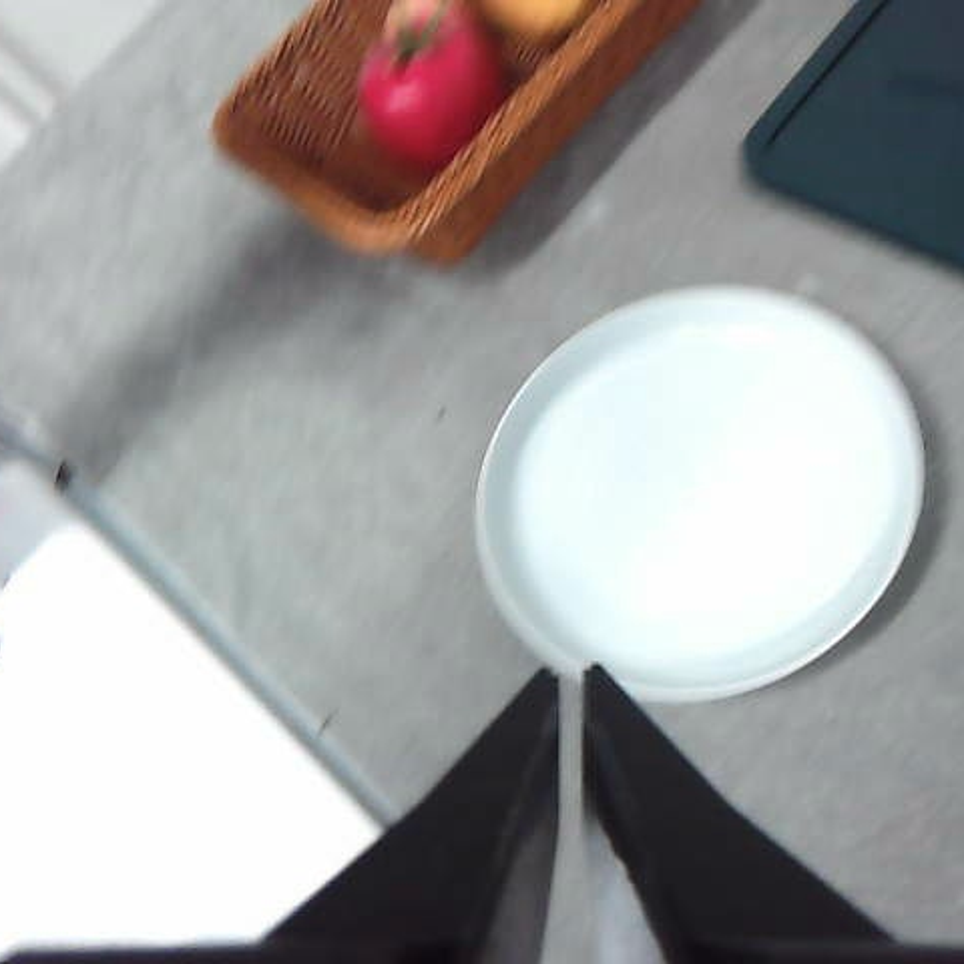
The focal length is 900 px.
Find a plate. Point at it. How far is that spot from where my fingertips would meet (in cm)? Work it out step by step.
Where the fingertips would meet: pixel (573, 696), depth ≈ 12.3 cm
Plate: pixel (703, 472), depth ≈ 38.9 cm
Forward = object depth − fingertip depth = 38.9 − 12.3 = 26.6 cm
Right of the fingertips ≈ 5.8 cm
Down from the fingertips ≈ -3.2 cm
Total distance = √(forward² + right² + down²) = √(26.6² + 5.8² + (-3.2)²) = 27.4 cm
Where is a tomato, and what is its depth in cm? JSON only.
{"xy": [432, 81], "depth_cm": 45.4}
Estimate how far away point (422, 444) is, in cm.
45.2
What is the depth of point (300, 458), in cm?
47.5
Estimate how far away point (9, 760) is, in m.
0.46
